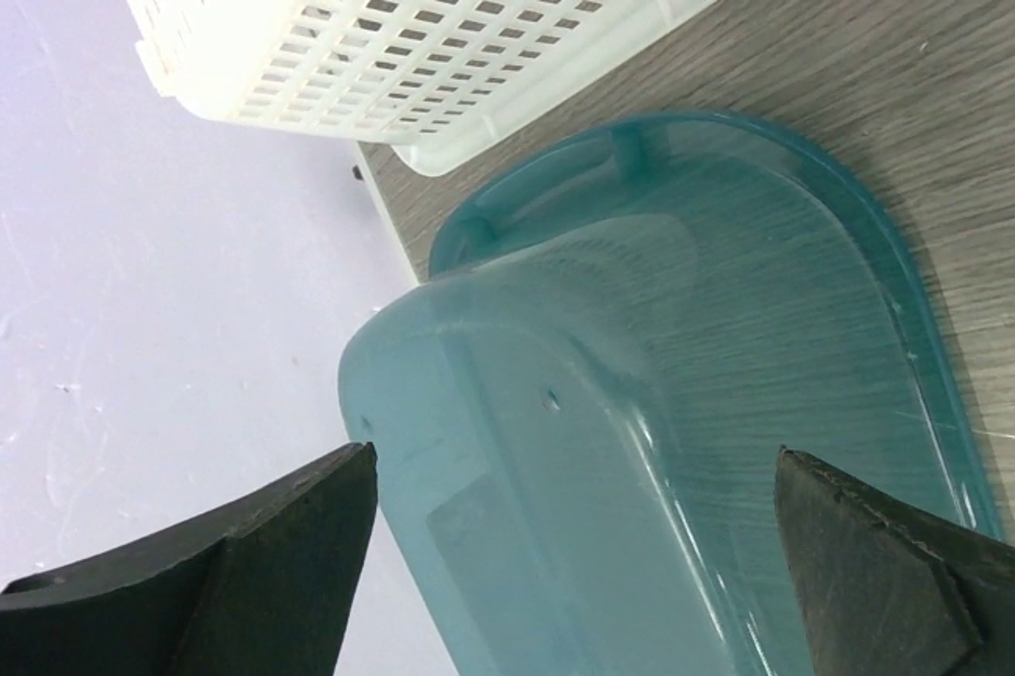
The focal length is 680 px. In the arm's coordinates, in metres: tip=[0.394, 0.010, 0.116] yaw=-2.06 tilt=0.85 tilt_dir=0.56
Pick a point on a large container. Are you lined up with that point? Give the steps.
Large container: at (670, 320)
Going straight down, the gripper lands at: (798, 329)
Error right in the image: about -0.049 m
Error up in the image: about -0.012 m
Image right, in the arm's axes = (cos(yaw), sin(yaw)) = (cos(-2.06), sin(-2.06)) = (-0.470, -0.883)
Image up, in the arm's axes = (-sin(yaw), cos(yaw)) = (0.883, -0.470)
Move = error right * image right + error up * image up = -0.049 * (-0.470, -0.883) + (-0.012) * (0.883, -0.470) = (0.012, 0.049) m
Target = tip + move = (0.394, 0.010) + (0.012, 0.049) = (0.406, 0.059) m
Length of the move = sqrt(0.012^2 + 0.049^2) = 0.050 m
Lined up (within 0.02 m)? 0.050 >= 0.02, so no
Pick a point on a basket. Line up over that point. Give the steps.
Basket: at (422, 77)
Going straight down, the gripper lands at: (798, 329)
Error right in the image: about -0.123 m
Error up in the image: about 0.070 m
Image right, in the arm's axes = (cos(yaw), sin(yaw)) = (cos(-2.06), sin(-2.06)) = (-0.470, -0.883)
Image up, in the arm's axes = (-sin(yaw), cos(yaw)) = (0.883, -0.470)
Move = error right * image right + error up * image up = -0.123 * (-0.470, -0.883) + 0.070 * (0.883, -0.470) = (0.120, 0.076) m
Target = tip + move = (0.394, 0.010) + (0.120, 0.076) = (0.514, 0.086) m
Length of the move = sqrt(0.120^2 + 0.076^2) = 0.142 m
Lined up before moving (within 0.02 m)? 0.142 >= 0.02, so no
